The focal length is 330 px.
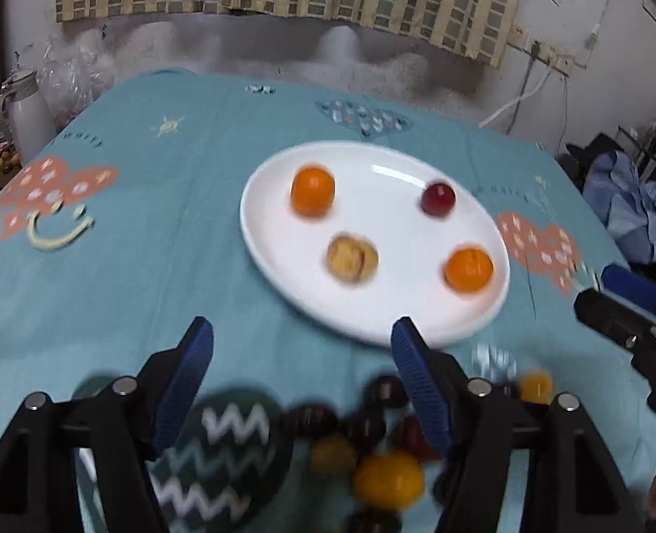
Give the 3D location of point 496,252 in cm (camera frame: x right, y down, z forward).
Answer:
(17.0, -1.1, 30.1)

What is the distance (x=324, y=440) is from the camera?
0.174 metres

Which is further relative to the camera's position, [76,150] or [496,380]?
[76,150]

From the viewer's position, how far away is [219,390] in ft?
0.630

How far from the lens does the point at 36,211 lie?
0.229 meters

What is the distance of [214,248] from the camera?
264mm

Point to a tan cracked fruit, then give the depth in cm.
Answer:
(352, 258), 24.9 cm

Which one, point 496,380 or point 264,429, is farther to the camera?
point 496,380

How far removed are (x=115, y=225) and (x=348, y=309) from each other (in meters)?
0.218

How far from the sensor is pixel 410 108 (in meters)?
0.552

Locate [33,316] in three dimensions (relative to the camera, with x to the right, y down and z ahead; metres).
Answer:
(-0.224, 0.046, 0.176)

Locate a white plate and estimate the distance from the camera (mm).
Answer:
(280, 239), 284 mm

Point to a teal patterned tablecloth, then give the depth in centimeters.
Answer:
[172, 239], 26.0 centimeters

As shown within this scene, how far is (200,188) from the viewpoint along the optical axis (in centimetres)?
30.8

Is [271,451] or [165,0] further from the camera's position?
[165,0]

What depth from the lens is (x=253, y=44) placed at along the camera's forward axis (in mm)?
839

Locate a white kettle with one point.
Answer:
[24, 113]

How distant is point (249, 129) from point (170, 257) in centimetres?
23.5

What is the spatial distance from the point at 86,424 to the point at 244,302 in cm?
18.2

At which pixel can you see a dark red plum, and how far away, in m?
(437, 199), 0.333 m

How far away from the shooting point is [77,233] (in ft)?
0.764
